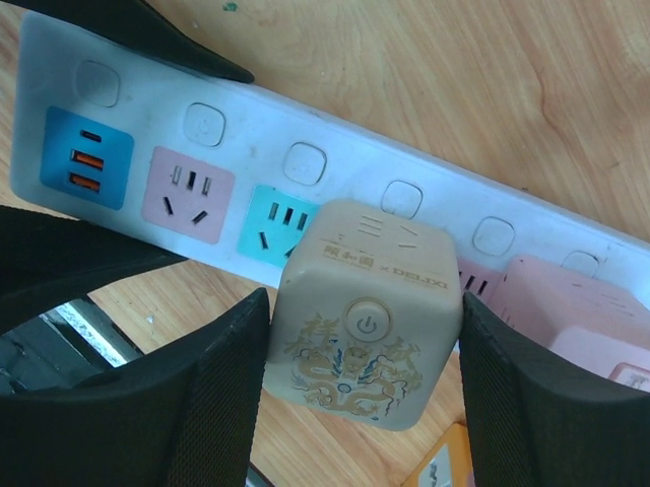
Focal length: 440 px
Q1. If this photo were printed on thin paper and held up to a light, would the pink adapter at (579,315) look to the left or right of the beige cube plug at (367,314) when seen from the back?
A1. left

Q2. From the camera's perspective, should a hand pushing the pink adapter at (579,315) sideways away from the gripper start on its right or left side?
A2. left

